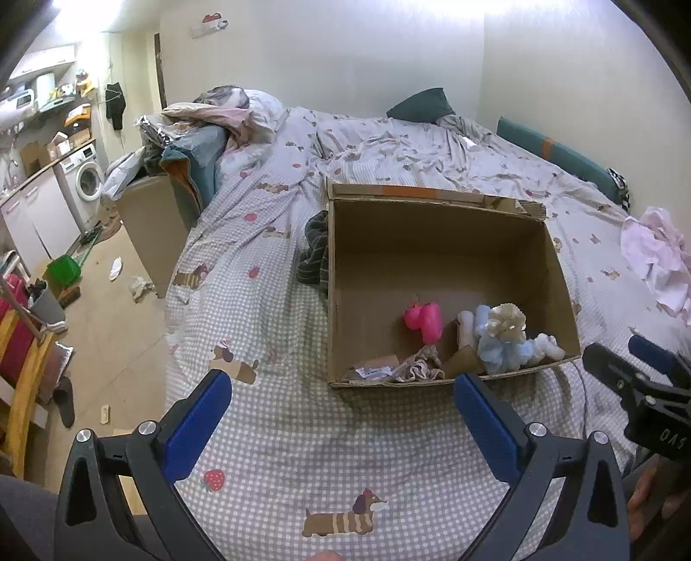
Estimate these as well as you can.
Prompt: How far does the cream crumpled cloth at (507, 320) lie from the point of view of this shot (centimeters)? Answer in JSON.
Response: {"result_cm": 23.0}

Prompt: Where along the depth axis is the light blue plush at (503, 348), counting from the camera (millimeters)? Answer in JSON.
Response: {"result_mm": 249}

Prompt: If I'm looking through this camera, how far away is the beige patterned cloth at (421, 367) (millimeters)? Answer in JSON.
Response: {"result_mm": 262}

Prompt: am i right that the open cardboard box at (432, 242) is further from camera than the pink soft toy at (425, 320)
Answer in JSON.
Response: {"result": true}

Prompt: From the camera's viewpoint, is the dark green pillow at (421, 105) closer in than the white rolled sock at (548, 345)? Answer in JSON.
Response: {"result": false}

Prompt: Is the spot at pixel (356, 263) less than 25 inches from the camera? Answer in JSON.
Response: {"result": true}

